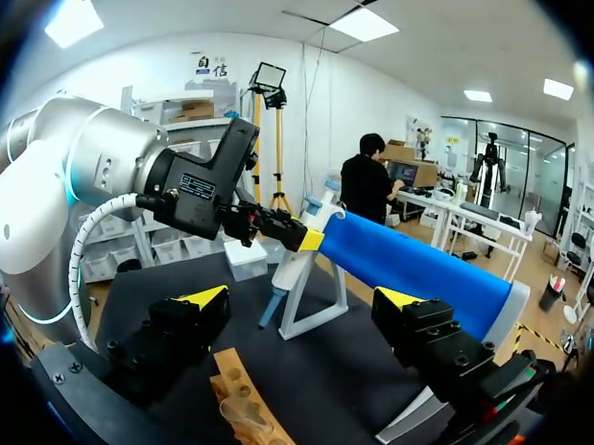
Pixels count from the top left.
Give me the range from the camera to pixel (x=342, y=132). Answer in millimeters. 2716 millimeters
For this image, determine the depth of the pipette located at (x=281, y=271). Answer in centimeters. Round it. 25 centimeters
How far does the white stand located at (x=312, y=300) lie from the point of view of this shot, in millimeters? 466 millimeters
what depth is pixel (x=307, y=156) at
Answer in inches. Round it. 101 inches
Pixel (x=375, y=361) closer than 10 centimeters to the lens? no
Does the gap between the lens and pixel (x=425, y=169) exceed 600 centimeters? no
